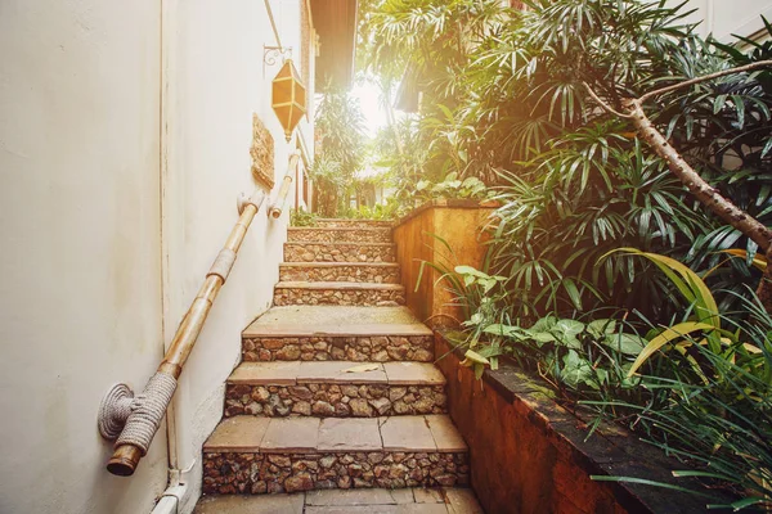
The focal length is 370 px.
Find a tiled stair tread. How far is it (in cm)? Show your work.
Pixel: (335, 434)
Opposite edges: (203, 445), (458, 434)
Apparent size = √((458 - 203)² + (445 - 434)²) = 255 px
Physical size ≈ 111.3 cm
Depth = focal length × physical size / apparent size = 370 × 111.3 / 255 = 161.5 cm
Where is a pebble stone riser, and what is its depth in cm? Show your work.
Pixel: (330, 472)
Opposite edges: (203, 474), (466, 469)
Apparent size = √((466 - 203)² + (474 - 469)²) = 263 px
Physical size ≈ 108.4 cm
Depth = focal length × physical size / apparent size = 370 × 108.4 / 263 = 152.5 cm
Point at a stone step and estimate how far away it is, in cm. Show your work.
Pixel: (332, 454)
Opposite edges: (203, 456), (466, 451)
Apparent size = √((466 - 203)² + (456 - 451)²) = 263 px
Physical size ≈ 109.4 cm
Depth = focal length × physical size / apparent size = 370 × 109.4 / 263 = 153.9 cm
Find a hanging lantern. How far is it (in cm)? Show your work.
Pixel: (288, 98)
Opposite edges: (287, 59), (288, 141)
Apparent size = √((288 - 287)² + (141 - 59)²) = 82 px
Physical size ≈ 57.1 cm
Depth = focal length × physical size / apparent size = 370 × 57.1 / 82 = 257.6 cm
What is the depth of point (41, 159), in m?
0.881
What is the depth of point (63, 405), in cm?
92.9
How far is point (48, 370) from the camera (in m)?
0.895
